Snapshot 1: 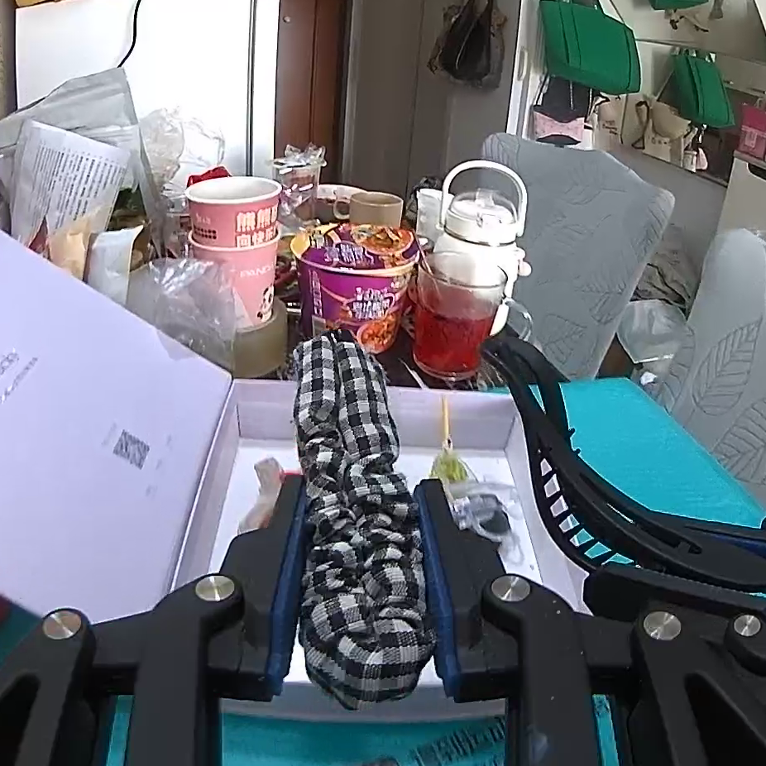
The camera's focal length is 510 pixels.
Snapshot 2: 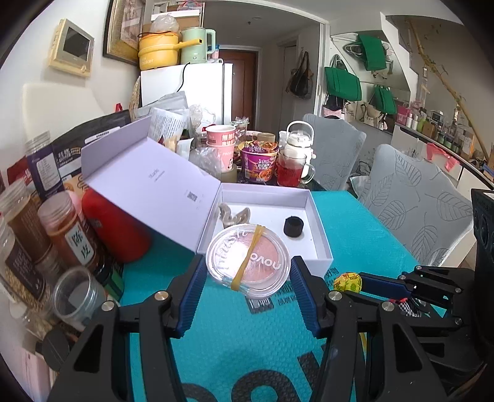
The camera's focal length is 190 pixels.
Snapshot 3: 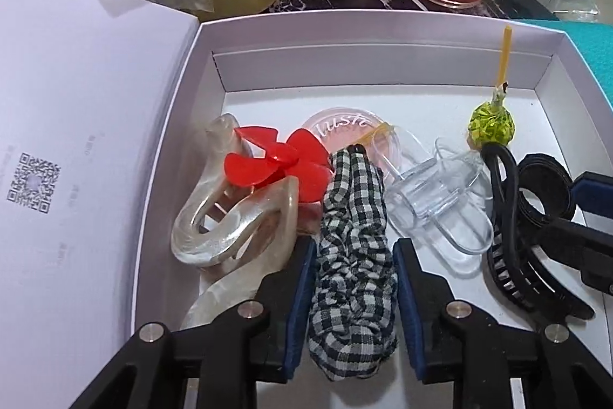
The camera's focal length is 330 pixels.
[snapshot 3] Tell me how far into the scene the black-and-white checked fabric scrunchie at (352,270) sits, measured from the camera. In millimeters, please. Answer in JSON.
{"result_mm": 100}
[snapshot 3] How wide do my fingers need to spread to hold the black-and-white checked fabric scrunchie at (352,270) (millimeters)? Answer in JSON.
{"result_mm": 24}
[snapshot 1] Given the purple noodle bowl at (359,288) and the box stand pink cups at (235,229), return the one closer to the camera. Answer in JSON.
{"result": "box stand pink cups"}
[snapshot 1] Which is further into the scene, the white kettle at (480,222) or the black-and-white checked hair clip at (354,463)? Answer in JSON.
{"result": "white kettle"}
